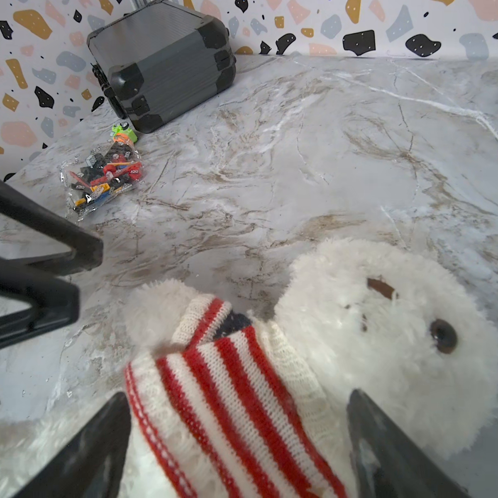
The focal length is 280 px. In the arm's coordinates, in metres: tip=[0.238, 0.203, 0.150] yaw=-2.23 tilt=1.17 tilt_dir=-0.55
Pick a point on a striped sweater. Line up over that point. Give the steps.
Striped sweater: pixel (233, 416)
Spot straight below the gripper: (262, 428)
Gap right in the picture: about -0.013 m
Gap up in the picture: about 0.004 m
Picture right, in the arm's axes = (cos(yaw), sin(yaw)) = (cos(-2.23), sin(-2.23)) = (-0.612, -0.790)
Picture up, in the arm's axes = (-sin(yaw), cos(yaw)) = (0.790, -0.612)
Move = gap right * picture right + gap up * picture up = -0.013 * (-0.612, -0.790) + 0.004 * (0.790, -0.612) = (0.011, 0.008) m
New position = tip + move = (0.238, 0.203) + (0.011, 0.008) = (0.249, 0.211) m
Distance to move = sqrt(0.011^2 + 0.008^2) = 0.014 m
Lined up before moving (within 0.02 m)? 0.014 < 0.02, so yes
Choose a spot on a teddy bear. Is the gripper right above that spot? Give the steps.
Teddy bear: pixel (241, 386)
Spot straight below the gripper: (262, 428)
Gap right in the picture: about -0.009 m
Gap up in the picture: about 0.016 m
Picture right, in the arm's axes = (cos(yaw), sin(yaw)) = (cos(-2.23), sin(-2.23)) = (-0.612, -0.790)
Picture up, in the arm's axes = (-sin(yaw), cos(yaw)) = (0.790, -0.612)
Move = gap right * picture right + gap up * picture up = -0.009 * (-0.612, -0.790) + 0.016 * (0.790, -0.612) = (0.018, -0.003) m
New position = tip + move = (0.238, 0.203) + (0.018, -0.003) = (0.256, 0.200) m
Distance to move = sqrt(0.018^2 + (-0.003)^2) = 0.018 m
Lined up (within 0.02 m)? 0.018 < 0.02, so yes
